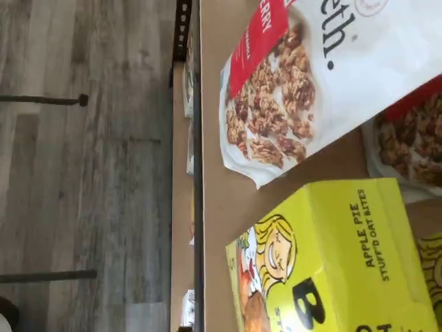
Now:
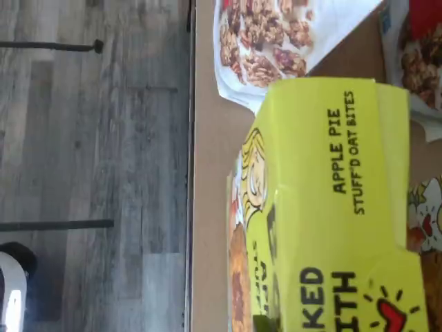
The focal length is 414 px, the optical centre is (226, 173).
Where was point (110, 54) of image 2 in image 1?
[95, 108]
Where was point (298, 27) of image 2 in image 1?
[301, 124]
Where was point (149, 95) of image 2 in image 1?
[133, 146]
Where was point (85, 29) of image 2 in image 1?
[71, 84]
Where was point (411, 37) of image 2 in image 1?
[385, 120]
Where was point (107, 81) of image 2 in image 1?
[91, 132]
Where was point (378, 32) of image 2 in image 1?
hidden
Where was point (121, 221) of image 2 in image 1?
[104, 271]
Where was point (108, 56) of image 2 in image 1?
[93, 109]
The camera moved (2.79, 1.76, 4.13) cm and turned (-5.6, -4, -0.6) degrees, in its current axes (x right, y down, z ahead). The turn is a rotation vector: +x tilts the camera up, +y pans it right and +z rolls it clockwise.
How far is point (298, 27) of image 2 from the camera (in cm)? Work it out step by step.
In image 1: (301, 124)
Lens distortion: small
With the camera's turn undone = (301, 124) rotated by (5.6, 4, 0.6) degrees = (334, 82)
Shift in y = 82 - 27 = 55 px
Pixels from centre = 82 - 173 = -91 px
Depth = (focal length * move down - pixels from centre * move ahead) / shift = (414 * 1.76 - (-91) * 4.13) / 55 = (728.64 - (-375.83)) / 55 = 1104.47 / 55 = 20.1 cm
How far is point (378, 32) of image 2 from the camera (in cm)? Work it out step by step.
In image 1: hidden, so can't triangulate
Estimated depth: about 33.9 cm
